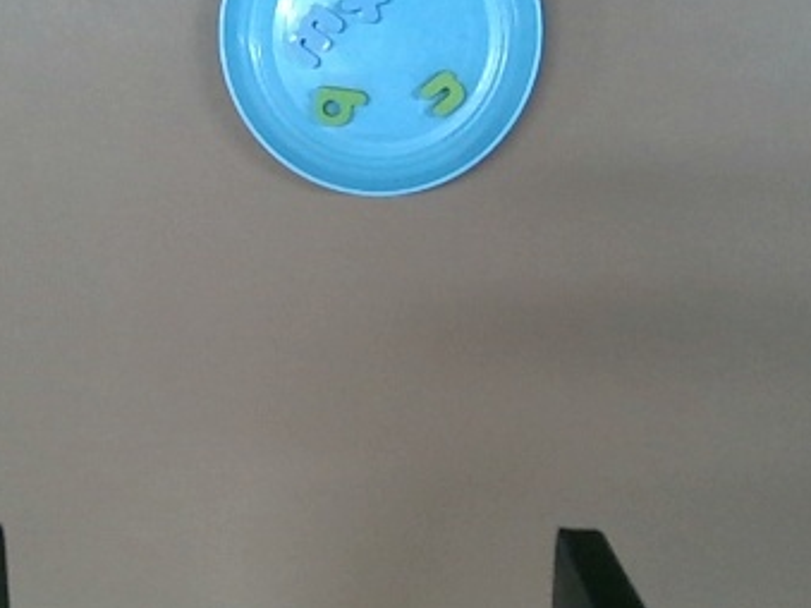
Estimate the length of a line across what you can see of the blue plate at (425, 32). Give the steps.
True size ~ 20.0 cm
Endpoints: (218, 32), (541, 32)
Apparent size = 541 - 218 = 323 px
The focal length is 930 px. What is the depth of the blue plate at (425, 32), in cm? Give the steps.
Depth = focal length * true size / apparent size = 930 * 20.0 / 323 = 57.6 cm
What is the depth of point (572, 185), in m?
0.613
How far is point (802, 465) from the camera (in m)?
0.645
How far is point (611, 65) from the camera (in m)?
0.598
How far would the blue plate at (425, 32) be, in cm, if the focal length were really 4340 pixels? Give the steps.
Depth = focal length * true size / apparent size = 4340 * 20.0 / 323 = 268.7 cm
